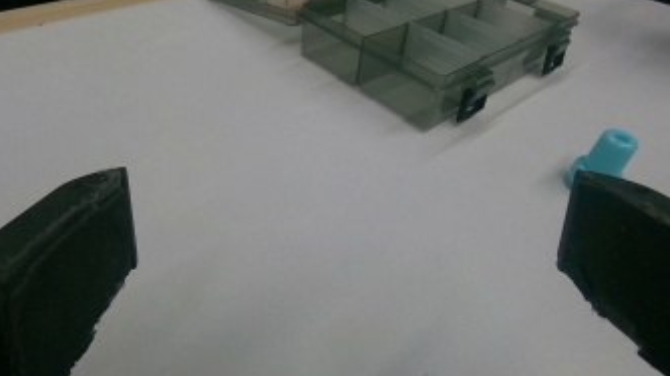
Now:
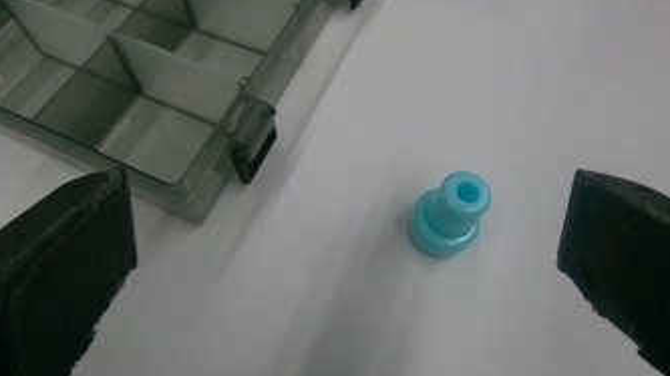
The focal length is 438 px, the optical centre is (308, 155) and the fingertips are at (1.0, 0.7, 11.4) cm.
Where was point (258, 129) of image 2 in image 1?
[484, 85]
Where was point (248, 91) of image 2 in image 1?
[483, 63]
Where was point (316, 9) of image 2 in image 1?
[525, 52]
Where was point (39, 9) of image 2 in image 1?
[367, 5]
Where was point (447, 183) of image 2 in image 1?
[605, 134]
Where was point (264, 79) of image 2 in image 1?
[494, 63]
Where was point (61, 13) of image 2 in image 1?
[380, 8]
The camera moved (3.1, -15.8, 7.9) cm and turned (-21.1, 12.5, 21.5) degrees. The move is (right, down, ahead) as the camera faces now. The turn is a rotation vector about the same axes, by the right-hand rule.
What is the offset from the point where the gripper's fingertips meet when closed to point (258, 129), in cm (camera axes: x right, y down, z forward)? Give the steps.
Match in image 1: (484, 85)
Lens distortion: small
Without the rotation = (484, 85) rotated by (21.1, -12.5, -21.5) degrees = (328, -138)
Parallax in y = -138 − 129 = -267 px
Pixels from centre = -138 − 155 = -293 px
Depth = (focal length × move down − pixels from centre × move ahead) / parallax = (438 × (-15.8) − (-293) × 7.9) / (-267) = (-6920.4 − (-2314.7)) / (-267) = -4605.7 / (-267) = 17.2 cm
Right of the camera = (x − centre x) × depth / focal length = (258 − 308) × 17.2 / 438 = -2.0 cm
Down from the camera = (y − centre y) × depth / focal length = (129 − 155) × 17.2 / 438 = -1.0 cm
From the fingertips = (right, down, depth) − fingertips = (-2.0, -1.0, 17.2) − (1.0, 0.7, 11.4) = (-3.0, -1.7, 5.8) cm
Between the fingers? no
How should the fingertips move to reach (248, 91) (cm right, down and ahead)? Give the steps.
Match in image 1: (483, 63)
Lens distortion: small
Without the rotation = (483, 63) rotated by (21.1, -12.5, -21.5) degrees = (319, -166)
Parallax in y = -166 − 91 = -257 px
Pixels from centre = -166 − 155 = -321 px
Depth = (focal length × move down − pixels from centre × move ahead) / parallax = (438 × (-15.8) − (-321) × 7.9) / (-257) = (-6920.4 − (-2535.9)) / (-257) = -4384.5 / (-257) = 17.1 cm
Right of the camera = (x − centre x) × depth / focal length = (248 − 308) × 17.1 / 438 = -2.3 cm
Down from the camera = (y − centre y) × depth / focal length = (91 − 155) × 17.1 / 438 = -2.5 cm
From the fingertips = (right, down, depth) − fingertips = (-2.3, -2.5, 17.1) − (1.0, 0.7, 11.4) = (-3.3, -3.2, 5.7) cm
Between the fingers? no
